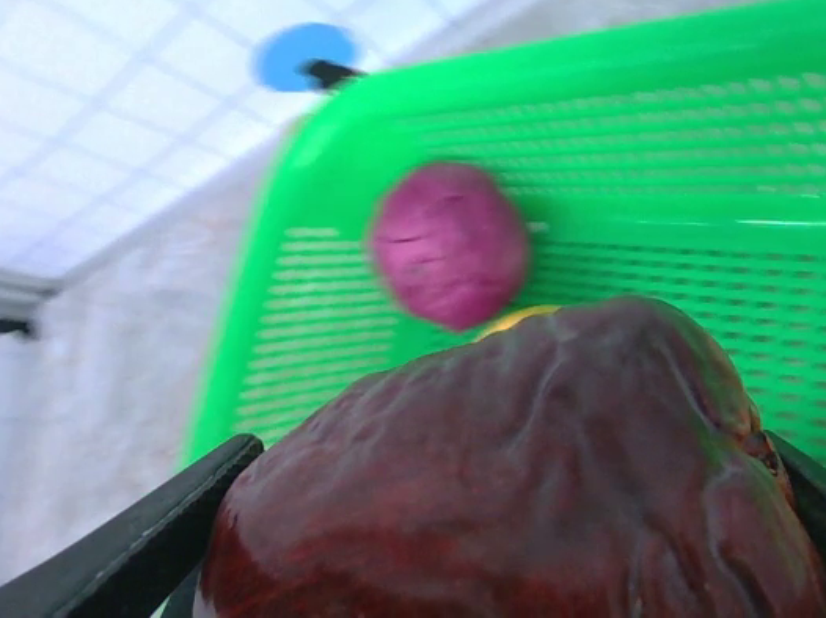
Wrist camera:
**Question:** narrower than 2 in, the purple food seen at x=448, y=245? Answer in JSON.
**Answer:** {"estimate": false}

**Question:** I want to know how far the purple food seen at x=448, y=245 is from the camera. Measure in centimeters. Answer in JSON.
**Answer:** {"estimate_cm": 26.1}

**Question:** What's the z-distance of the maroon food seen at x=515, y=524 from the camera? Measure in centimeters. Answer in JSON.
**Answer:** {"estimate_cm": 6.3}

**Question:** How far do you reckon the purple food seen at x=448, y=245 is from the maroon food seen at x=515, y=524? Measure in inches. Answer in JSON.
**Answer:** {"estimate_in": 7.9}

